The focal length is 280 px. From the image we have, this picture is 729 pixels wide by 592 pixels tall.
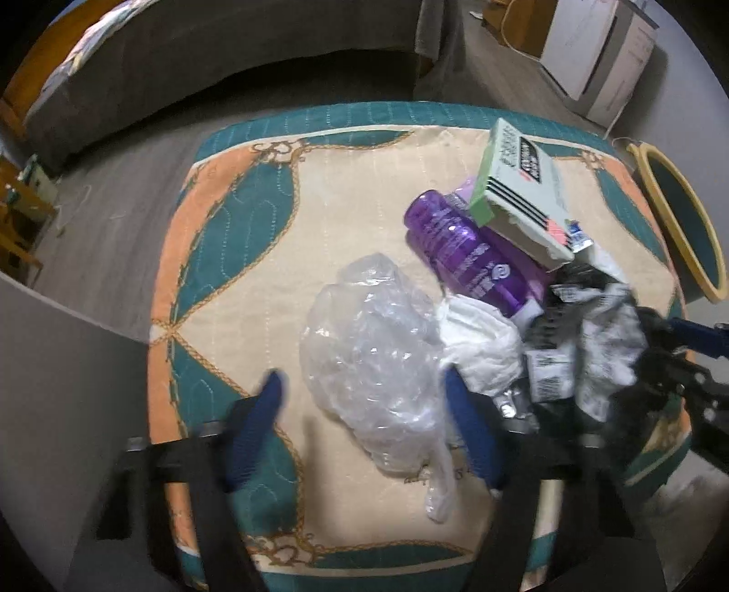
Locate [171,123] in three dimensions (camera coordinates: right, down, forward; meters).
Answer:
(-0.639, -0.586, 0.621)

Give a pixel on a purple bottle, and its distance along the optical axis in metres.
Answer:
(465,255), 0.152 metres

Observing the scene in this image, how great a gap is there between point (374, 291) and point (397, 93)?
740mm

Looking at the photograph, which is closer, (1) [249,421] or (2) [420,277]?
(1) [249,421]

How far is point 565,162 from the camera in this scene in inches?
8.10

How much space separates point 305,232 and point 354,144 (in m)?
0.092

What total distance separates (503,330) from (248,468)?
0.454ft

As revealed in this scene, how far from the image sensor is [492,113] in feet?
0.720

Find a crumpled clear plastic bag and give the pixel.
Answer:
[369,355]

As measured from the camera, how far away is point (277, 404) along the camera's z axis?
101 millimetres

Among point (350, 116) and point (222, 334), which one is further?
point (350, 116)

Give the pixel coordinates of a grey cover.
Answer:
[219, 59]

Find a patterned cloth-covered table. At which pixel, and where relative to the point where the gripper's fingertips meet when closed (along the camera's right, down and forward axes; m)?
(237,219), offset (-0.097, -0.097, 0.061)

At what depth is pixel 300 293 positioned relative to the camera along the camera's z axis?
6.80 inches

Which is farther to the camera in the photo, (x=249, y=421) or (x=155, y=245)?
(x=155, y=245)

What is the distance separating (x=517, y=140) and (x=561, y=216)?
0.263 ft

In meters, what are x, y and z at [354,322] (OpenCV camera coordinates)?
(-0.004, 0.009, 0.117)

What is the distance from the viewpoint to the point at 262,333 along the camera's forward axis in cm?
16.4

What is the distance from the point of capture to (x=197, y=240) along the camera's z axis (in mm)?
185

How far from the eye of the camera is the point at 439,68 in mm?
473

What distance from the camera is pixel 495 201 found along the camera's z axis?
134mm
